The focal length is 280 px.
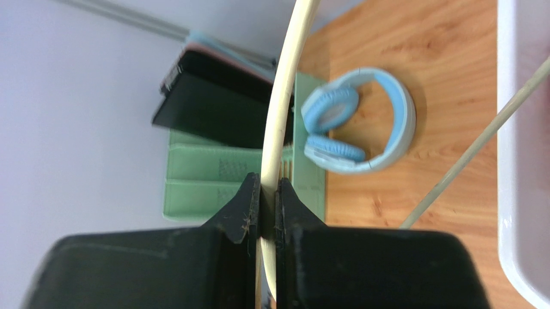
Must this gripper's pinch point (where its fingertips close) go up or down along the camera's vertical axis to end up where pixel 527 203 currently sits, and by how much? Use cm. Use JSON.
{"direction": "down", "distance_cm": 2.2}

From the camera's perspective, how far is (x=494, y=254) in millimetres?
347

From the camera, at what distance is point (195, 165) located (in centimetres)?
68.6

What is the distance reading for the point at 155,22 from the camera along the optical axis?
69.3 cm

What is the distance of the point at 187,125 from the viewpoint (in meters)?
0.642

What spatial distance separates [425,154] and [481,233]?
13.1cm

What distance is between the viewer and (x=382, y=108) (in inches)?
19.86

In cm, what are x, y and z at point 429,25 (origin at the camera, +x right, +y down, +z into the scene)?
(25.9, -21.0, 44.8)

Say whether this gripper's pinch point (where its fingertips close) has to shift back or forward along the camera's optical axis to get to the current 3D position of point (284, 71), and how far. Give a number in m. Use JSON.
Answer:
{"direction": "back", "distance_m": 0.045}

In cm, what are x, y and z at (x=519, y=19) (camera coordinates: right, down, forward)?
(19.8, -10.7, 22.0)

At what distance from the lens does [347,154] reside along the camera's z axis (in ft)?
1.533

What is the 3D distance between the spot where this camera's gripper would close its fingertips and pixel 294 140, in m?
0.424

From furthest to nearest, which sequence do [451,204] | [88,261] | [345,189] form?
[345,189], [451,204], [88,261]

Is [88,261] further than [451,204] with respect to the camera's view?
No

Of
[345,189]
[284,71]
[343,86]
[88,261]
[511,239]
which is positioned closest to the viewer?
[88,261]

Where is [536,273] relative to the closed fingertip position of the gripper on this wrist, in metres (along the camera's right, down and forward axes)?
(0.193, 0.070, 0.051)

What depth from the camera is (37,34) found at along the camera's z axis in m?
0.581

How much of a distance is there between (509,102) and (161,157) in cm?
64.7

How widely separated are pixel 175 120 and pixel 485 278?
611 millimetres

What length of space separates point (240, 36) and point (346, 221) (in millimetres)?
543

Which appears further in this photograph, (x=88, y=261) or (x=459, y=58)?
(x=459, y=58)

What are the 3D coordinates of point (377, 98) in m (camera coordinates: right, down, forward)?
(0.198, -0.103, 0.517)

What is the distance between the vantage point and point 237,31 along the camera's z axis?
72.2 centimetres

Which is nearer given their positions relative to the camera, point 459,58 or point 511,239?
point 511,239

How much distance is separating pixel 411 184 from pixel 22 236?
2.354ft

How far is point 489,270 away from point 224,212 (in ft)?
1.346

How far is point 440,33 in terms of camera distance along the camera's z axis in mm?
433
